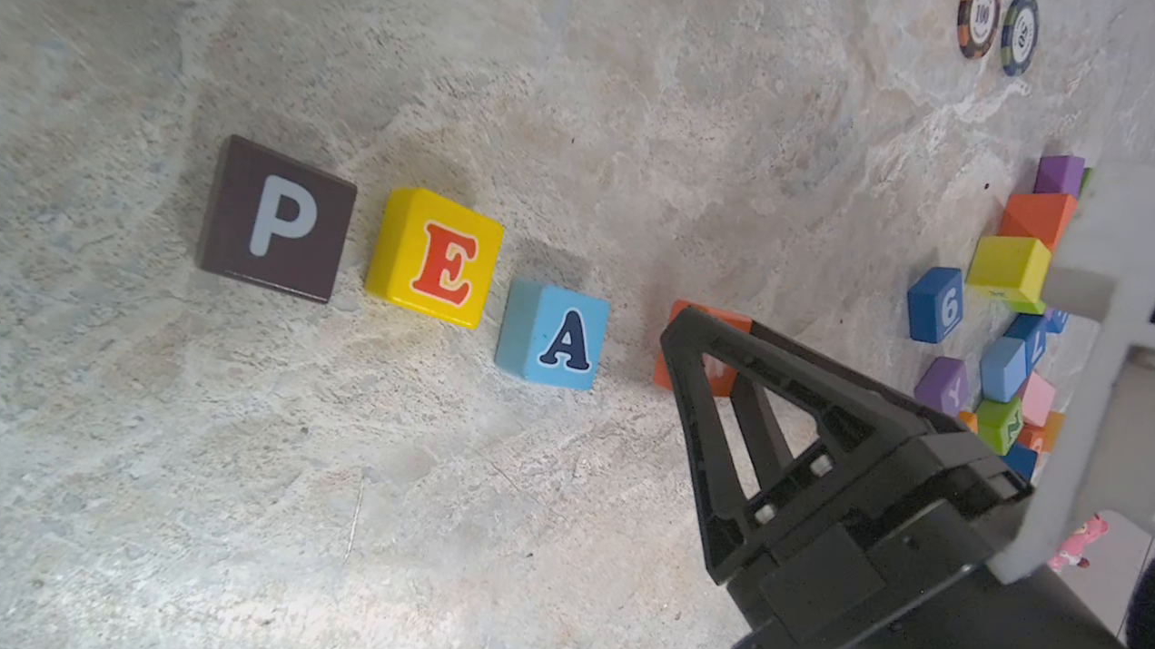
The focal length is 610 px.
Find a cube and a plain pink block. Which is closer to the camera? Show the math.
Cube: at (556, 322), depth ~ 18.7 cm
Plain pink block: at (1040, 394), depth ~ 43.9 cm
Compare the depths: 18.7 < 43.9
Closer: cube
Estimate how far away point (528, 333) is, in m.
0.187
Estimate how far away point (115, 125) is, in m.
0.132
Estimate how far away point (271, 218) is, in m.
0.140
